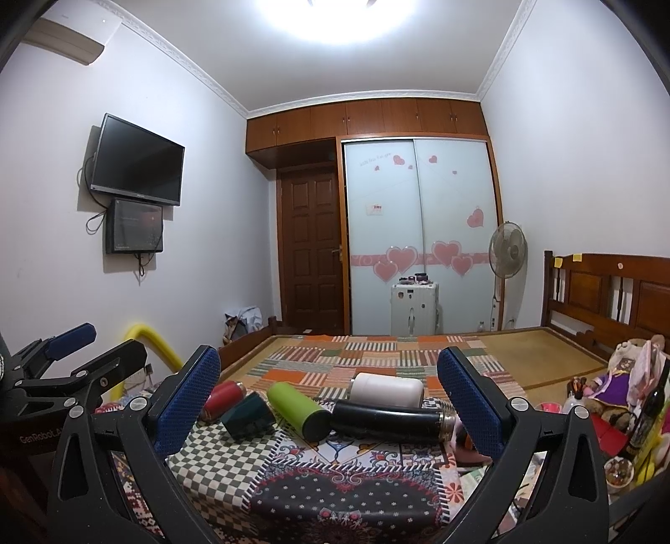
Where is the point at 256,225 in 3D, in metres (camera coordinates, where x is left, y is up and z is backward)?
(0.801, 0.585, -2.813)

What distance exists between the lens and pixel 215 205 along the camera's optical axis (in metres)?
2.022

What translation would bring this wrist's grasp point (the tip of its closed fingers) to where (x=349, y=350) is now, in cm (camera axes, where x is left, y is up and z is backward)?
(-11.8, -35.4, -121.1)

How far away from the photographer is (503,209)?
1.950 m

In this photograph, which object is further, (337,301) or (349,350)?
(337,301)

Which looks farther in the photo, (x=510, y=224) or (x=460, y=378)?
(x=510, y=224)

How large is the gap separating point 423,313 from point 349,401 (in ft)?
5.336

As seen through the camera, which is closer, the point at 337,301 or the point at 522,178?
the point at 522,178

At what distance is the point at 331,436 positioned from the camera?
0.397 m

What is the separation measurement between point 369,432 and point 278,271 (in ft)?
9.551

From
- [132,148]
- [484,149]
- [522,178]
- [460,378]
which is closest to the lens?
[460,378]

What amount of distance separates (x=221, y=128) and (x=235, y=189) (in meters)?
0.634

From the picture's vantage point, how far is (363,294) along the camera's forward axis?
238.1cm

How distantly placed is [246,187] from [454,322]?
249.0 cm

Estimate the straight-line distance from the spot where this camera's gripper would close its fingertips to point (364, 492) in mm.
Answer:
282

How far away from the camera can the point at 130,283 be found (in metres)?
1.150

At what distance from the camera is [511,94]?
1.255 metres

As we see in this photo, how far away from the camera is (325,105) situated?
2263 millimetres

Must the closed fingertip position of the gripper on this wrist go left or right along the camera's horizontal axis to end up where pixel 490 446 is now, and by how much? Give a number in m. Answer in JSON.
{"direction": "right", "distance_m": 0.052}

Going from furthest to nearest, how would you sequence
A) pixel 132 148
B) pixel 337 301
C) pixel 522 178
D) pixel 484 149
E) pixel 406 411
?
pixel 337 301 → pixel 484 149 → pixel 522 178 → pixel 132 148 → pixel 406 411

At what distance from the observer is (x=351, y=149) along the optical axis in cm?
230.1

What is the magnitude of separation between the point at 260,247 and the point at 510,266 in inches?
98.97

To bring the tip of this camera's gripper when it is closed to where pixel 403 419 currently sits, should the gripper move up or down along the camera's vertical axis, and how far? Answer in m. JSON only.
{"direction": "down", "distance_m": 0.187}

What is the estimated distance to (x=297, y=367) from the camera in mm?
1152

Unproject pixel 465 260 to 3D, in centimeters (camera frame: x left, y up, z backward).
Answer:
(-125.8, 15.6, -212.5)

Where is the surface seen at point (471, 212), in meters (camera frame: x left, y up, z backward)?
(-1.329, 0.603, -2.079)

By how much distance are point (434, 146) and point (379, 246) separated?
1135 millimetres
